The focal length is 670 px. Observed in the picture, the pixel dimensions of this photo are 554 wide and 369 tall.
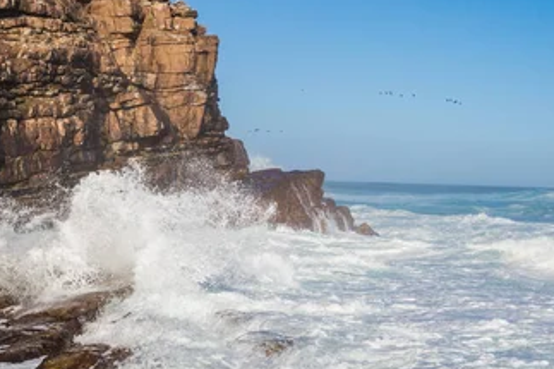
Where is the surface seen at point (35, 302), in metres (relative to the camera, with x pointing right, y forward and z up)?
(-5.40, 14.66, -2.65)

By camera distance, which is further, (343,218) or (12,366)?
(343,218)

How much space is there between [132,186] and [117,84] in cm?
580

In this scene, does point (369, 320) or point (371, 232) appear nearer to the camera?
point (369, 320)

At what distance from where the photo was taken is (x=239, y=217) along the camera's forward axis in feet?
109

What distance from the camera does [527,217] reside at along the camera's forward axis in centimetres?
5320

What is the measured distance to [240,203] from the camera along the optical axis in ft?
112

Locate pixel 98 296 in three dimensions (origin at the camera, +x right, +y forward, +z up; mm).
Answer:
(-4050, 14980, -2531)

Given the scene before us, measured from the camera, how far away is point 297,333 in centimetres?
1268

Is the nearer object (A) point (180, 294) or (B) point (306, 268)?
(A) point (180, 294)

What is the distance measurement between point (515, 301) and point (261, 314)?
6.51 m

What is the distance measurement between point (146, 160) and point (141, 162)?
1.81 ft

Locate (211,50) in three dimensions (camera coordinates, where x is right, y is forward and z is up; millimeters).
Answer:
(-4084, 41823, 8295)

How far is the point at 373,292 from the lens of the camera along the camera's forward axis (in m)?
17.2

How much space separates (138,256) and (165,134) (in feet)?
63.9

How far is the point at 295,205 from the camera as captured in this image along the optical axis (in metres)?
34.4

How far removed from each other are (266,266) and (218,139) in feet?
77.2

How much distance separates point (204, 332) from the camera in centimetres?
1277

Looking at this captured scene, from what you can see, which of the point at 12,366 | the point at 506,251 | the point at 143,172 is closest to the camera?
the point at 12,366

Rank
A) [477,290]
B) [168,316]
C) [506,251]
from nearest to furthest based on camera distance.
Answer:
[168,316]
[477,290]
[506,251]

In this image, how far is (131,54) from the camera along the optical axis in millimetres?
36951

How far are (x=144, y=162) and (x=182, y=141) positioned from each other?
4.55 meters

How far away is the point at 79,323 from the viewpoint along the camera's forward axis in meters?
13.1
